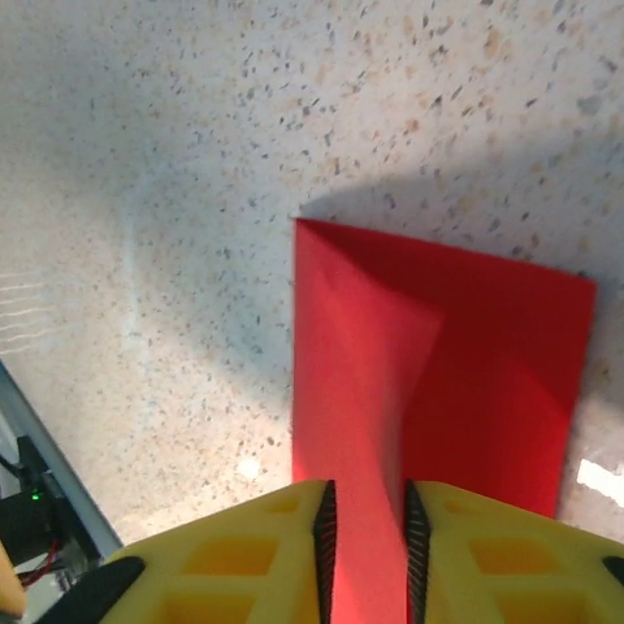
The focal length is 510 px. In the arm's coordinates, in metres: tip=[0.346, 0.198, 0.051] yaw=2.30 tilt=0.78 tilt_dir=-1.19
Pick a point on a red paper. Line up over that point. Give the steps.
Red paper: pixel (441, 354)
Going straight down, the gripper lands at: (486, 432)
Offset right in the picture ~ -0.013 m
Offset up in the picture ~ 0.017 m
Picture right, in the arm's axes = (cos(yaw), sin(yaw)) = (cos(2.30), sin(2.30)) = (-0.666, 0.746)
Picture up, in the arm's axes = (-sin(yaw), cos(yaw)) = (-0.746, -0.666)
Move = offset right * picture right + offset up * picture up = -0.013 * (-0.666, 0.746) + 0.017 * (-0.746, -0.666) = (-0.004, -0.021) m
Goal = tip + move = (0.346, 0.198) + (-0.004, -0.021) = (0.342, 0.177) m
Distance to move = sqrt((-0.004)**2 + (-0.021)**2) = 0.021 m
Lined up before the move (within 0.02 m)? 0.021 >= 0.02, so no
